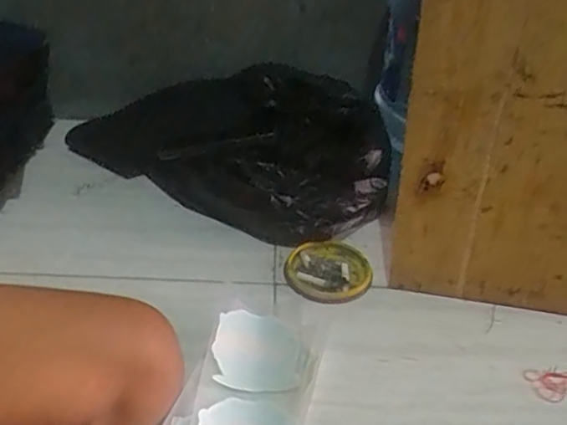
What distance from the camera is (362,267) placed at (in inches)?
28.30

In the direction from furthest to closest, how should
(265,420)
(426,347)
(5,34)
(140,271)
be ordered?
(5,34), (140,271), (426,347), (265,420)

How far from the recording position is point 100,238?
2.478ft

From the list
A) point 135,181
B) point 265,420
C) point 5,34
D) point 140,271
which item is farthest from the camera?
point 5,34

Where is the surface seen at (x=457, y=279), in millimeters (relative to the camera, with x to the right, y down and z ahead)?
(198, 77, 683)

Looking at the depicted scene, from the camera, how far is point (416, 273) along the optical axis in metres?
0.687

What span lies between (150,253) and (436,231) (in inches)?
13.25

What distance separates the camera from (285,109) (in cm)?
87.3

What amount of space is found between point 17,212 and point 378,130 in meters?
0.504

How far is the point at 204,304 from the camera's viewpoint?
0.654 meters

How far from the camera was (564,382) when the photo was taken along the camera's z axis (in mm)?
593

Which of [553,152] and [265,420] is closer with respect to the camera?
[265,420]

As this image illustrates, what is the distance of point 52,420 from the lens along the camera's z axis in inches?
15.89

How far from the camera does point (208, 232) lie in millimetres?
783

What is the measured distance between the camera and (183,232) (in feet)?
2.547

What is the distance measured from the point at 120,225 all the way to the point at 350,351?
346 mm

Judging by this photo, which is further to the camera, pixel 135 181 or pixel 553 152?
pixel 135 181

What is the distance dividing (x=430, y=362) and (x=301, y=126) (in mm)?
405

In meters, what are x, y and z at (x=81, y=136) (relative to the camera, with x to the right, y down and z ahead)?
(-0.321, -0.120, 0.952)

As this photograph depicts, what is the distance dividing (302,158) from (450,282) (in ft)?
0.773

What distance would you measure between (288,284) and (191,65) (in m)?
0.417

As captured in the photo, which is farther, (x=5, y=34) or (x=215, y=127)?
(x=5, y=34)

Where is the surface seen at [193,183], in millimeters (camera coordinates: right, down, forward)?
(-125, -40, 831)
